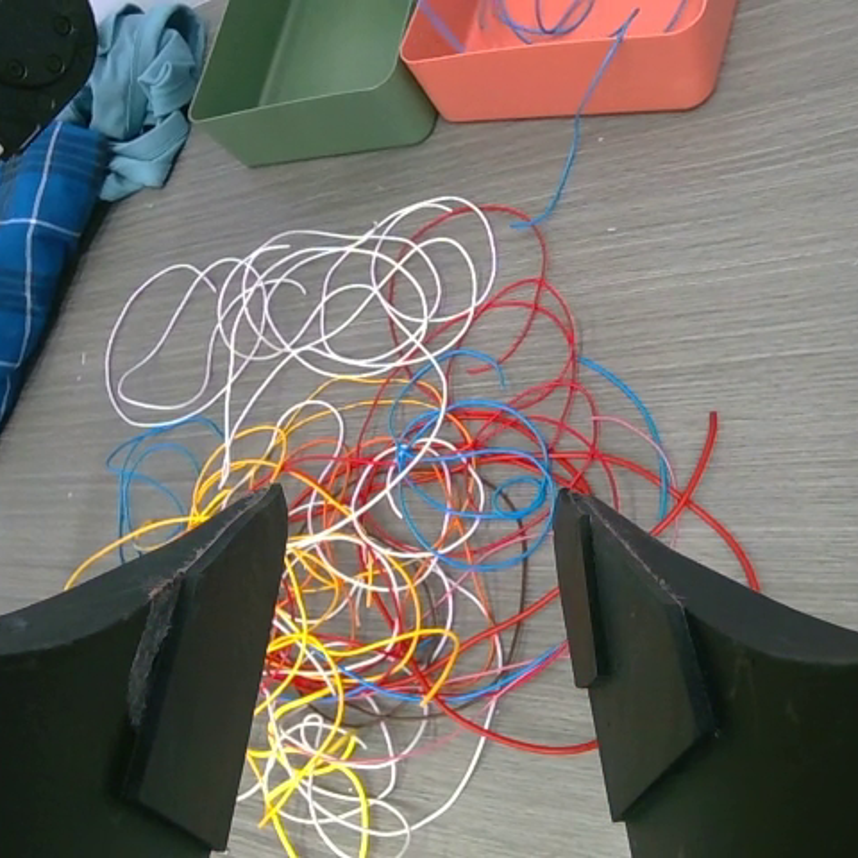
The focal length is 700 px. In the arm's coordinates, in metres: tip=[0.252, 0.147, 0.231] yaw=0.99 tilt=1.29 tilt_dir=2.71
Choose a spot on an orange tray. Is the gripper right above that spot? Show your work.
Orange tray: at (504, 79)
Where the gripper would land: (643, 619)
Error right in the image ≈ -0.037 m
Error up in the image ≈ 0.307 m
Image right, in the arm's axes = (cos(yaw), sin(yaw)) = (cos(0.99), sin(0.99)) = (0.549, 0.836)
Image up, in the arm's axes = (-sin(yaw), cos(yaw)) = (-0.836, 0.549)
Move = error right × image right + error up × image up = -0.037 × (0.549, 0.836) + 0.307 × (-0.836, 0.549) = (-0.277, 0.138) m
Goal = tip + move = (0.252, 0.147) + (-0.277, 0.138) = (-0.025, 0.285) m
Distance to move = √((-0.277)² + 0.138²) = 0.309 m
Lined up (within 0.02 m)? 0.309 ≥ 0.02, so no
